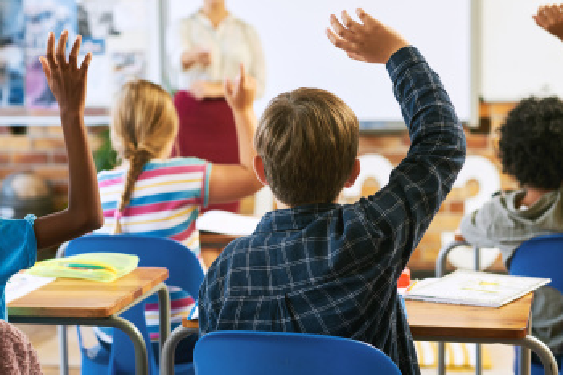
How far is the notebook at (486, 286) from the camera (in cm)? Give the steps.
Edge pixels: (404, 296), (551, 280)
True span ≈ 27.3 cm
Apparent span = √((551 − 404)² + (296 − 280)²) = 148 px
Focal length ≈ 1000 px
Distance from the camera = focal length × true span / apparent span = 1000 × 27.3 / 148 = 184.5 cm
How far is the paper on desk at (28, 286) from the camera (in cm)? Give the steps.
Edge pixels: (5, 302), (55, 277)
True span ≈ 11.1 cm
Apparent span = √((55 − 5)² + (302 − 277)²) = 56 px
Distance from the camera = focal length × true span / apparent span = 1000 × 11.1 / 56 = 198.2 cm
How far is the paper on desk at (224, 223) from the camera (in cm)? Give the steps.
Edge pixels: (197, 219), (255, 228)
True span ≈ 16.4 cm
Apparent span = √((255 − 197)² + (228 − 219)²) = 59 px
Distance from the camera = focal length × true span / apparent span = 1000 × 16.4 / 59 = 278.0 cm
